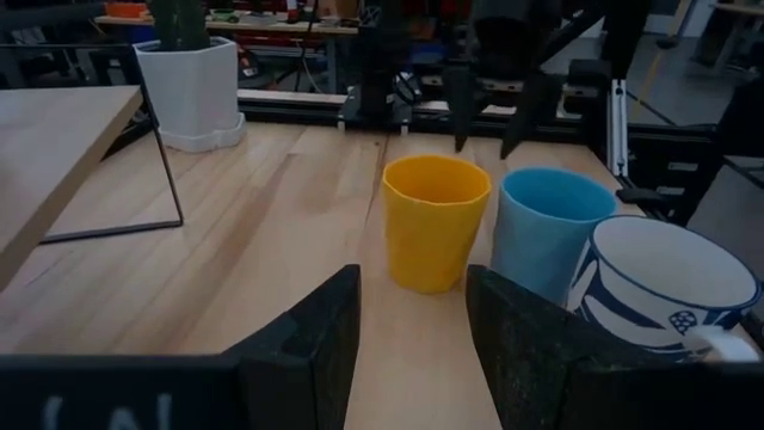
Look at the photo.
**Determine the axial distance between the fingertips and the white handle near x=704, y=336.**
6.3 centimeters

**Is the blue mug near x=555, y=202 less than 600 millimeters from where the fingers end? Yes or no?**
Yes

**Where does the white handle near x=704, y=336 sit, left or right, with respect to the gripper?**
Right

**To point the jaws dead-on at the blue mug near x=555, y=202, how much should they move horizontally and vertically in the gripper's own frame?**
Right 14.2 centimeters, then down 4.9 centimeters

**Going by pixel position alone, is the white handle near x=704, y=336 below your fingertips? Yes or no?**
Yes

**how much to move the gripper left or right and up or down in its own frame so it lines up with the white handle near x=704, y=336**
Right 14.9 centimeters, then down 6.5 centimeters

